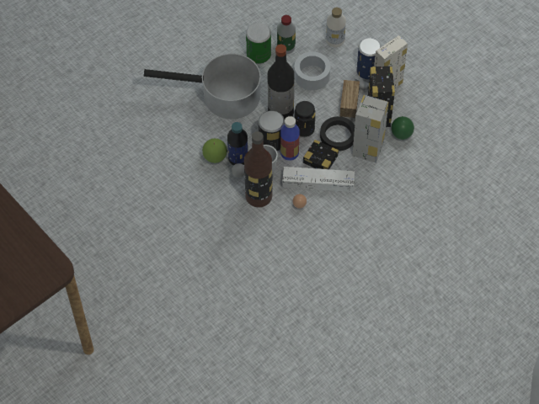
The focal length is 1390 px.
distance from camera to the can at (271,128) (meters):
3.91
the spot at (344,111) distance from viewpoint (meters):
4.04
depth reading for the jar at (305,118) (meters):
3.94
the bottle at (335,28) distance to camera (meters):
4.11
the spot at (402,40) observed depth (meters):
3.96
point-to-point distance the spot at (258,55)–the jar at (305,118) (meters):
0.30
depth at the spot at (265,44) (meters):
4.08
